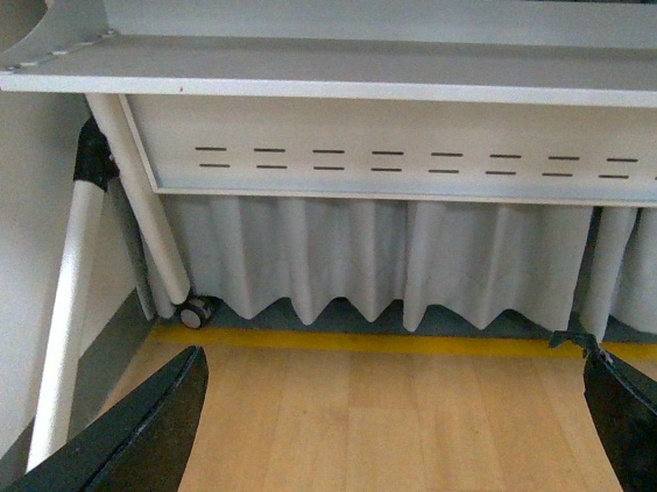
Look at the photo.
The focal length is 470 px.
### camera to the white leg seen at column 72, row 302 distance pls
588 mm.

